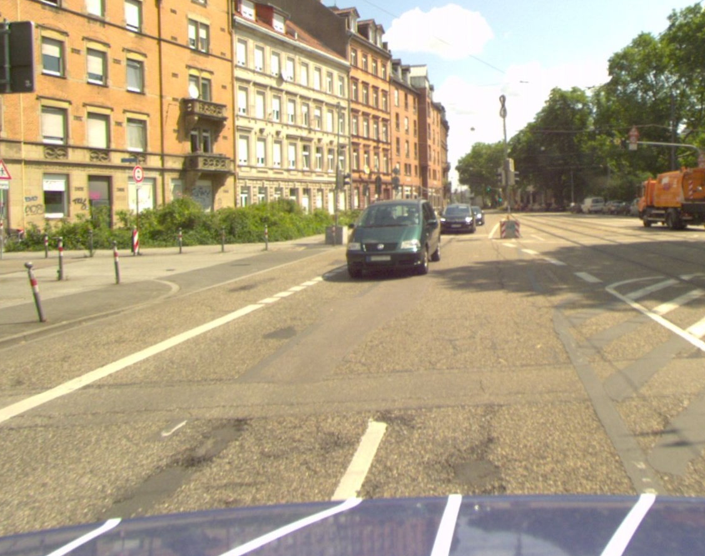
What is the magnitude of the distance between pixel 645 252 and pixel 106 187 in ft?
91.2

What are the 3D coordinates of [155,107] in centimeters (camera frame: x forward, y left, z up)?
(3498, 1112, 1005)

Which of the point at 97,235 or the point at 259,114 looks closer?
the point at 97,235

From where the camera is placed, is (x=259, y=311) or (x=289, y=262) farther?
(x=289, y=262)

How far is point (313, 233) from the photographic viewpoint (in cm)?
3075

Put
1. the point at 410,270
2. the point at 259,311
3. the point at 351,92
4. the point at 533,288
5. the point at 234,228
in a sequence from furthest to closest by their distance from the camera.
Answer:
the point at 351,92, the point at 234,228, the point at 410,270, the point at 533,288, the point at 259,311

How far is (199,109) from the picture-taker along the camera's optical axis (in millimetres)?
36490

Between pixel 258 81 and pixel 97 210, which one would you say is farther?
pixel 258 81

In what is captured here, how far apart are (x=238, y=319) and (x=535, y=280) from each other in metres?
6.58

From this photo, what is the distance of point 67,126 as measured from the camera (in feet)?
101

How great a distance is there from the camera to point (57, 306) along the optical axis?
39.1 ft

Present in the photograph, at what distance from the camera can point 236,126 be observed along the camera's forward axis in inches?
1584

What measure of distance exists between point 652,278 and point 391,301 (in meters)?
6.17

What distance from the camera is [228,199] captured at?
4016 centimetres

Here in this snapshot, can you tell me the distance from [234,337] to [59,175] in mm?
26379

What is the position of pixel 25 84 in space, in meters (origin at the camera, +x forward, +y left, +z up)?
(10.77, 5.53, 3.41)

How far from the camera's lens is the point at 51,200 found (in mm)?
33324

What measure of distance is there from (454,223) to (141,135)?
1885 cm

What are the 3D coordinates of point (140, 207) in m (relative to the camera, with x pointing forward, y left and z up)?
(34.96, 11.64, 4.17)

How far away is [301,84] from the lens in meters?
46.3

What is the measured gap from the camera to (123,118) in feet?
109

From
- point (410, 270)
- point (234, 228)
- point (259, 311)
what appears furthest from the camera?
point (234, 228)

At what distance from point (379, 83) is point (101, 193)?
1310 inches
